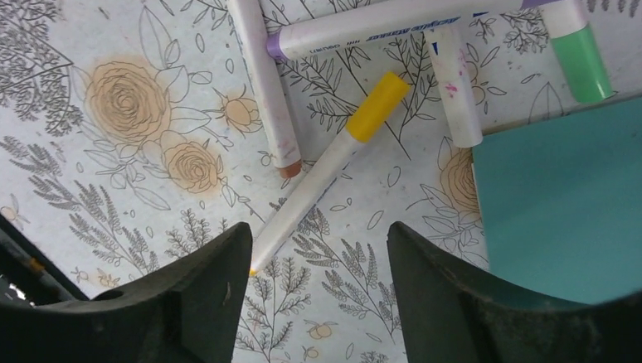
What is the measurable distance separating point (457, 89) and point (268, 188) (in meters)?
0.097

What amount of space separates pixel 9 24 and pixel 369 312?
0.224 meters

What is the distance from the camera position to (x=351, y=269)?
193 mm

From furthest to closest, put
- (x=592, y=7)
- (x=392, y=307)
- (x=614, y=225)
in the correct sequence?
(x=392, y=307) → (x=614, y=225) → (x=592, y=7)

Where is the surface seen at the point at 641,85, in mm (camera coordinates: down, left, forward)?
(-39, -132, 147)

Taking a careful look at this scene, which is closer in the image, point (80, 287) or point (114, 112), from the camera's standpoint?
point (114, 112)

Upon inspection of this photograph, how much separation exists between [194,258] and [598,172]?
0.170 metres

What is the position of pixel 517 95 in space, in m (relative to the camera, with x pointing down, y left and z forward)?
(-0.037, -0.084, 0.152)

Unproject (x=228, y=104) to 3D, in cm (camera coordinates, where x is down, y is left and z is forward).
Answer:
(-3.5, 4.2, 16.4)

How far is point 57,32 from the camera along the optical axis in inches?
6.22

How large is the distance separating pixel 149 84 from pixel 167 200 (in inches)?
2.32

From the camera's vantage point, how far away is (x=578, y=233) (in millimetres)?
169

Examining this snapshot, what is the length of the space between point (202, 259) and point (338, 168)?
3.19 inches

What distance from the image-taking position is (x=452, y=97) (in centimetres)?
14.5

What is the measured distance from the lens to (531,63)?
147 mm

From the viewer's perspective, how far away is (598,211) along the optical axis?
0.538ft

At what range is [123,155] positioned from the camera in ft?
0.585

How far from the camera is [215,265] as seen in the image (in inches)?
3.87

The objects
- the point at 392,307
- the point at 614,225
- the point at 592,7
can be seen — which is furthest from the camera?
the point at 392,307

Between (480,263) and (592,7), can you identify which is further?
(480,263)

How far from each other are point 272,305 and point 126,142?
0.118 m

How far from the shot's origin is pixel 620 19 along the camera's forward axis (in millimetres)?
138

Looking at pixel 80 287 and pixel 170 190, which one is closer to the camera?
pixel 170 190
